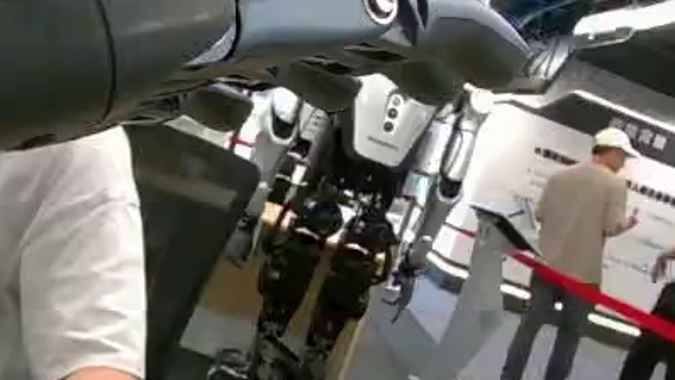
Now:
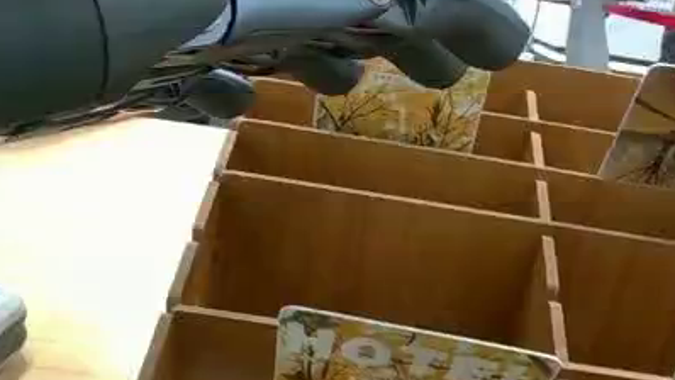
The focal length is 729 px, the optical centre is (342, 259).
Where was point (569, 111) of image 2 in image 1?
out of view
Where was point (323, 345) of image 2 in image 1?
out of view
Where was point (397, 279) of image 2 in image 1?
out of view
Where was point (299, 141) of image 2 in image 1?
out of view
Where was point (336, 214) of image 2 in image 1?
out of view
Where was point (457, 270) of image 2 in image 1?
out of view
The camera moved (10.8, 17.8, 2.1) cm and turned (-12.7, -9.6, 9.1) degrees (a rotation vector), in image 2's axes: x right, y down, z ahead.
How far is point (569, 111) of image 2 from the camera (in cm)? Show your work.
Same point in image 1: out of view, so can't triangulate
Depth by eye ≈ 21.9 cm
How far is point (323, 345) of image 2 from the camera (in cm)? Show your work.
Same point in image 1: out of view, so can't triangulate
Depth by eye ≈ 11.9 cm
